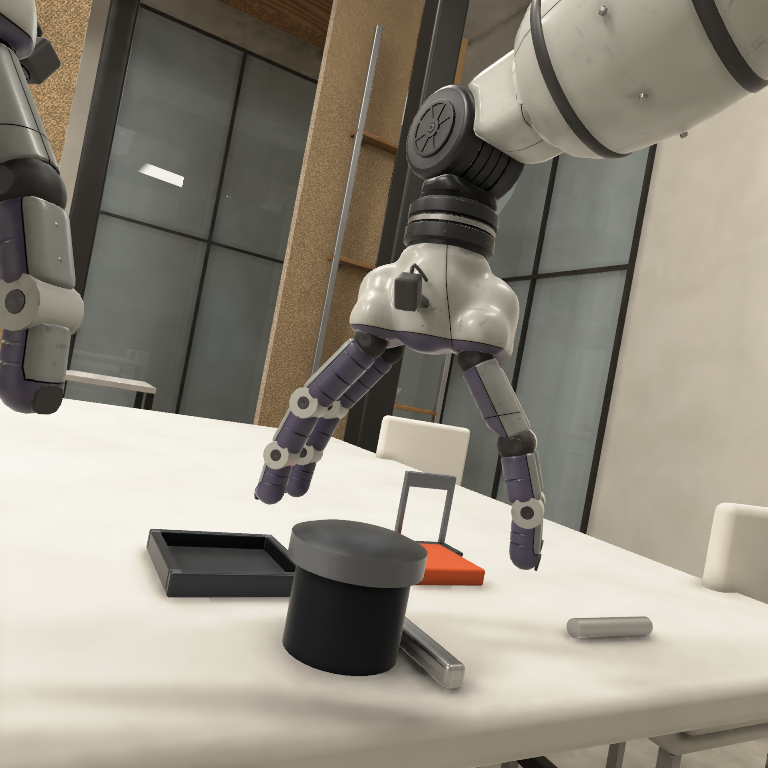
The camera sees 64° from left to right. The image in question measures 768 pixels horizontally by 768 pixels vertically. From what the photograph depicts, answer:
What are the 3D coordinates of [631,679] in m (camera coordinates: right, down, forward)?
(0.255, 0.305, 0.629)

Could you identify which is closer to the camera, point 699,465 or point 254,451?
point 254,451

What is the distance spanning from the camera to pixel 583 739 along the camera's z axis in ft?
1.825

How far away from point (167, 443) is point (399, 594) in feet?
4.112

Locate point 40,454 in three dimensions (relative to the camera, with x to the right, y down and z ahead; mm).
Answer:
(-674, 138, 1197)

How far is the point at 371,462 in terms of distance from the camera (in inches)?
81.52

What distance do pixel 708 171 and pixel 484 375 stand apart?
10.781ft

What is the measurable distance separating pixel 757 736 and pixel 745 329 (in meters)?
2.119

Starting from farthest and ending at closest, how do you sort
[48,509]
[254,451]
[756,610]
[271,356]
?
1. [271,356]
2. [254,451]
3. [756,610]
4. [48,509]

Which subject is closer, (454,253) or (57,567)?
(454,253)

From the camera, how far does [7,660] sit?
1.473 ft

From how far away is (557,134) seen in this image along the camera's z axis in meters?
0.457

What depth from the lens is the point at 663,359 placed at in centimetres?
320.5

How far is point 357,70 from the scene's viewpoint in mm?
3634

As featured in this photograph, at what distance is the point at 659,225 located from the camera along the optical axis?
336.8 centimetres

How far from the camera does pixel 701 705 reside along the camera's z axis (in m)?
0.639

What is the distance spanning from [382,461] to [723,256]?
2086mm

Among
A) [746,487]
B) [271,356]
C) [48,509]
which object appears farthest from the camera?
[271,356]

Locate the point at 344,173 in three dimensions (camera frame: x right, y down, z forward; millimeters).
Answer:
(-236, -1257, 3646)

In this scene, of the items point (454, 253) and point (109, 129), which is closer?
point (454, 253)

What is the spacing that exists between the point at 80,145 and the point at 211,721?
18.676 ft

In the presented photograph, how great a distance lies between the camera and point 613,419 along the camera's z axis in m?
3.418

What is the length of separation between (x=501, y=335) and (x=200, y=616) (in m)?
0.389
